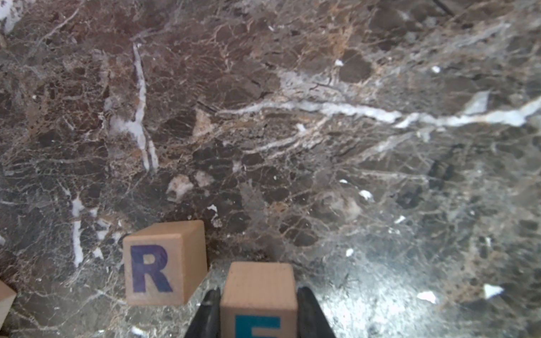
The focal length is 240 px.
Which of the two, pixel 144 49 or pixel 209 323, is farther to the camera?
pixel 144 49

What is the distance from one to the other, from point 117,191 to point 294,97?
0.114 meters

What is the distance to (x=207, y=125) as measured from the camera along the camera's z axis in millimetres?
131

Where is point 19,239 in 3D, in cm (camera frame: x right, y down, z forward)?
(-15.8, 4.2, 13.9)

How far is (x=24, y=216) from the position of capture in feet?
0.456

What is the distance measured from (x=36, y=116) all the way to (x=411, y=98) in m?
0.217

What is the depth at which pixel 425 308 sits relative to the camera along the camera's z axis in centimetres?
12.4

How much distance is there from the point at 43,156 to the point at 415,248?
0.217 meters

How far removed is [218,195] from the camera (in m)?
0.131

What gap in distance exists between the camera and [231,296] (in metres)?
0.081

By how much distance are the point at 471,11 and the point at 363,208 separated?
10.3cm

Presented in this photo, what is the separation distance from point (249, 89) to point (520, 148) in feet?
0.434

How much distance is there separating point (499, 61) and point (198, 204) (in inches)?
6.44

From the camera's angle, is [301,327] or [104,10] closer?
[301,327]

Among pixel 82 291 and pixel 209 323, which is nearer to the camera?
pixel 209 323

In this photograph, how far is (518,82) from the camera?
12.1cm

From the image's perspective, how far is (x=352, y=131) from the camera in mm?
126

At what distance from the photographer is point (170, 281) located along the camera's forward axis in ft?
0.338

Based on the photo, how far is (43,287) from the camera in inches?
5.46

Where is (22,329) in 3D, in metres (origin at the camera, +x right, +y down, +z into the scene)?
(-0.155, 0.094, 0.140)

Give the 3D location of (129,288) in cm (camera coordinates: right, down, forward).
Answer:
(-6.4, 5.1, 10.4)
